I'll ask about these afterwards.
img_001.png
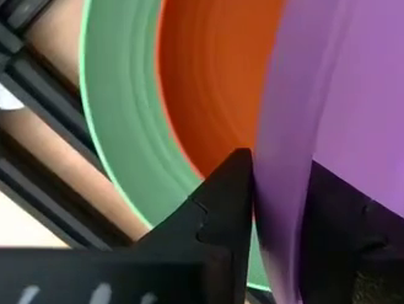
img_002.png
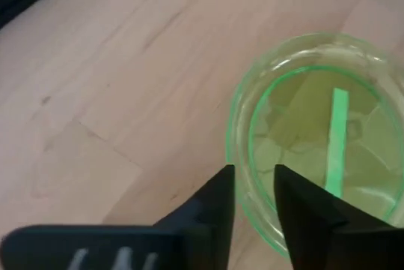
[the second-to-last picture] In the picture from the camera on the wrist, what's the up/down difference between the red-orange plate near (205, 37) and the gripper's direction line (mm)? 16 up
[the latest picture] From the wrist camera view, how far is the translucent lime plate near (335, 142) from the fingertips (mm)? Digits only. 84
